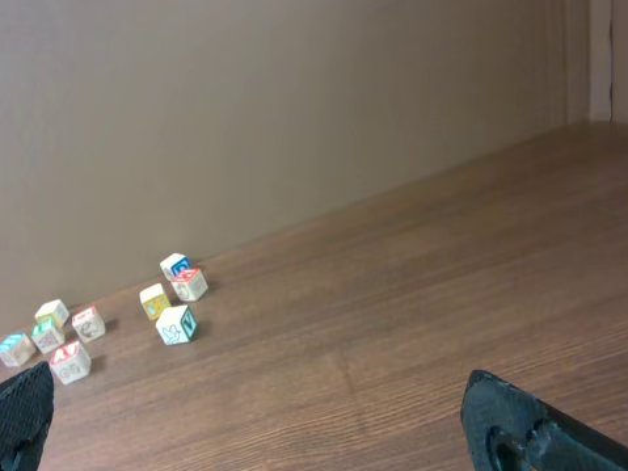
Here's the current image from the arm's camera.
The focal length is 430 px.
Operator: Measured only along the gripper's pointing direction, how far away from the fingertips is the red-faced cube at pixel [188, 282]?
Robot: 38.5 cm
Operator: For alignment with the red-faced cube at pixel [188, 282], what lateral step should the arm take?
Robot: 9.0 cm to the left
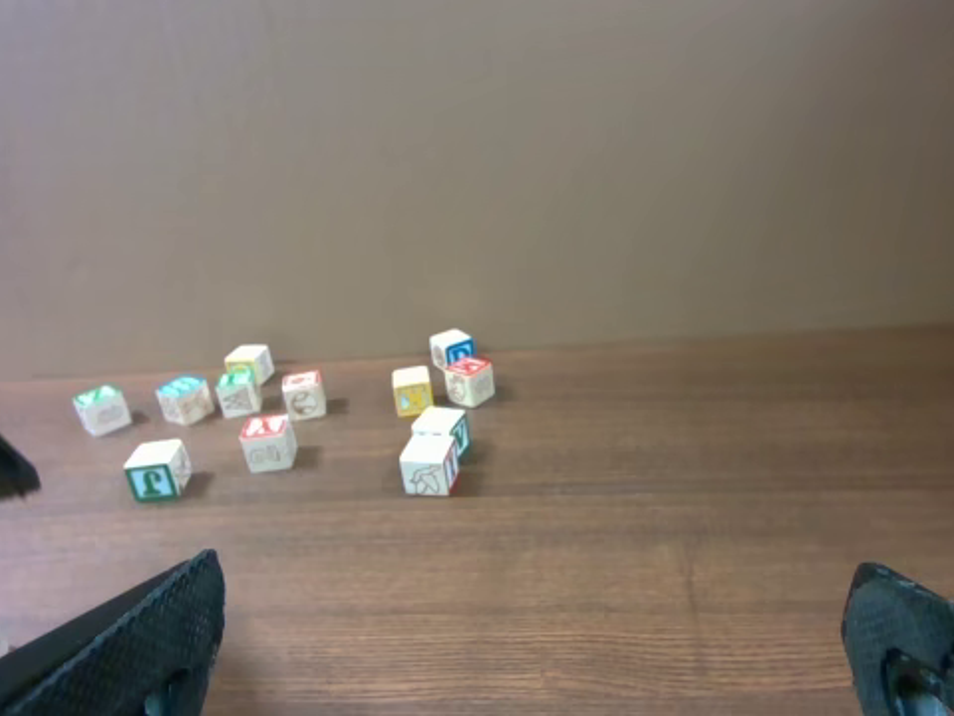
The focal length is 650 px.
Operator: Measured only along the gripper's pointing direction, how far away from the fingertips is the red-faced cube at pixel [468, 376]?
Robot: 40.1 cm
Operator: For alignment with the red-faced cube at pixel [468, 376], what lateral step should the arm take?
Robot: 5.7 cm to the left
